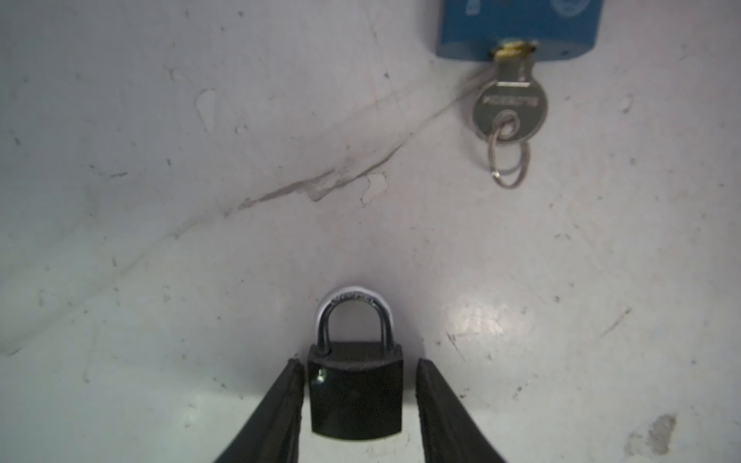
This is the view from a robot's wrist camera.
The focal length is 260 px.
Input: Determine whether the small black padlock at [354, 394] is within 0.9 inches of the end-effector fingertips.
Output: yes
